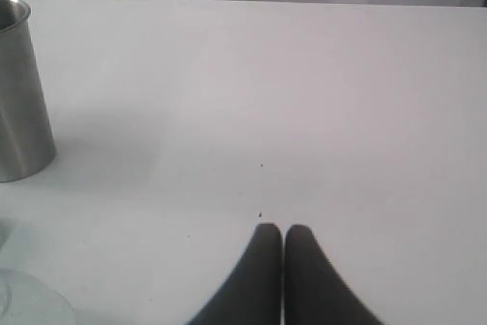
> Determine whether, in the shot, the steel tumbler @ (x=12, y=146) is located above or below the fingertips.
The steel tumbler @ (x=12, y=146) appears above the fingertips in the shot.
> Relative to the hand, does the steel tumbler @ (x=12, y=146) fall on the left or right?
Going by the photo, left.
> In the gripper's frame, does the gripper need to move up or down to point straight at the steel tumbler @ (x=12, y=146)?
It's down in the gripper's frame.
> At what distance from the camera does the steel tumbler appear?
Roughly 35.9 centimetres.
